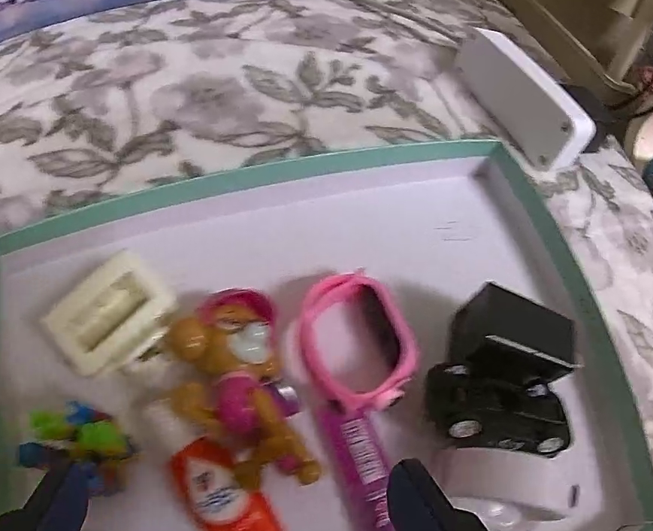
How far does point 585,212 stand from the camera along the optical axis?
11.39 inches

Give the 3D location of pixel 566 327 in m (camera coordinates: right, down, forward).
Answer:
(0.112, 0.023, 0.191)

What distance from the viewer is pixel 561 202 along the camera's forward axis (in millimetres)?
289

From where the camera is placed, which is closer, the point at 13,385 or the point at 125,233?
the point at 13,385

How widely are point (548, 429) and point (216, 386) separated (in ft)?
0.457

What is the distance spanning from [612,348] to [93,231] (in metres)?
0.270

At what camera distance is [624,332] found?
0.245m

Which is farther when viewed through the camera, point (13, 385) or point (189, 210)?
point (189, 210)

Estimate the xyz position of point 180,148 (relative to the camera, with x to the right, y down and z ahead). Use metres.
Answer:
(-0.084, -0.072, 0.261)

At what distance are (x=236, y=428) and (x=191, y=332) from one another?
40 mm

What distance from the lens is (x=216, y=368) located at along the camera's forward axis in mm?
163

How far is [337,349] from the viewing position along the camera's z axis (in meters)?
0.208

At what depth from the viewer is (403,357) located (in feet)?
0.619

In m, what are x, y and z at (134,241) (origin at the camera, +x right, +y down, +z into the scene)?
(-0.097, -0.014, 0.222)

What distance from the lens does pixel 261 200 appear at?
23.7 cm

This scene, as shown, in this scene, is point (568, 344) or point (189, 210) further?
point (189, 210)

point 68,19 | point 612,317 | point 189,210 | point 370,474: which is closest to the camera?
point 370,474

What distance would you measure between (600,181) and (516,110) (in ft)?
0.288

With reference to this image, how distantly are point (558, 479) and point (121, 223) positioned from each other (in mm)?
226

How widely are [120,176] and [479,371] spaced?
21.5 cm

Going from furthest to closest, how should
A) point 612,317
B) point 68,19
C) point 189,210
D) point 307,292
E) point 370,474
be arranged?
point 68,19 > point 612,317 > point 189,210 > point 307,292 > point 370,474

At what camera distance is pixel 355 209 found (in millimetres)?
250

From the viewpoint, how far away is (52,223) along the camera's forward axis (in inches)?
7.56
